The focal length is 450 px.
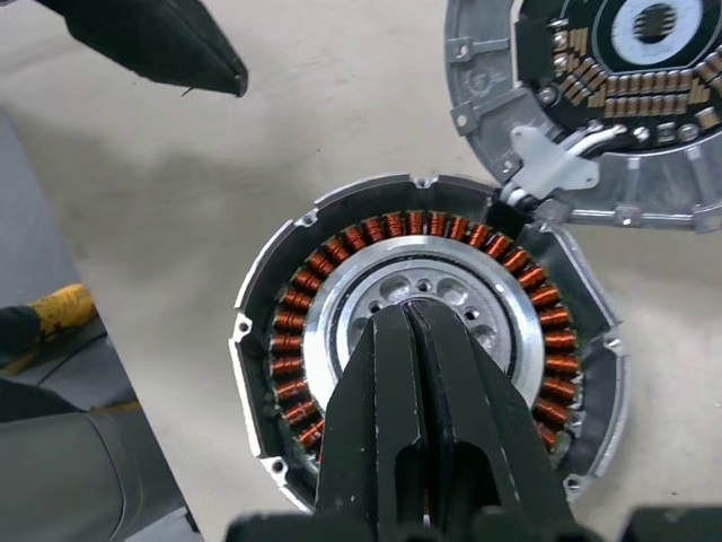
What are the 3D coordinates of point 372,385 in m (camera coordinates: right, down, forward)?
(0.002, 0.018, 0.070)

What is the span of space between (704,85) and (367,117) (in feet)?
0.35

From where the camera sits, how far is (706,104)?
0.09 m

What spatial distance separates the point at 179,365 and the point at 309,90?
0.12 metres

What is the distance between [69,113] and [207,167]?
68 millimetres

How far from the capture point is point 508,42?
0.347 feet

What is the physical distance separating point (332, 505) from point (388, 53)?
17.7 centimetres

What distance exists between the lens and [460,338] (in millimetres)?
79

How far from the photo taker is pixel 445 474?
6.1 centimetres

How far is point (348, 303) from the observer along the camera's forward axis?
4.51 inches

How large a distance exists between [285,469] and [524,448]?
0.197 feet

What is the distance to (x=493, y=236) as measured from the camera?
0.12 m

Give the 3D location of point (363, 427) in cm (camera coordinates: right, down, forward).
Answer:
(0.1, 2.2, 6.3)

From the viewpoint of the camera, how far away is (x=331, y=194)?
0.392 feet

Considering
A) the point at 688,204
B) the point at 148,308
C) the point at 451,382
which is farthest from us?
the point at 148,308

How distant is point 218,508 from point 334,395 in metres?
0.08

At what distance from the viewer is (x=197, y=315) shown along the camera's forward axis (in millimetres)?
148

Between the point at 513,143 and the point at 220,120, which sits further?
the point at 220,120

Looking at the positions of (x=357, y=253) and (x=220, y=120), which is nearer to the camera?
(x=357, y=253)

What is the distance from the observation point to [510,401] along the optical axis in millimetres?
68

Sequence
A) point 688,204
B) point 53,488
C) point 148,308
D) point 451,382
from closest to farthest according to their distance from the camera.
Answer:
point 451,382, point 688,204, point 148,308, point 53,488

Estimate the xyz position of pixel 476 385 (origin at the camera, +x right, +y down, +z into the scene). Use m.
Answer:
(0.018, 0.017, 0.068)
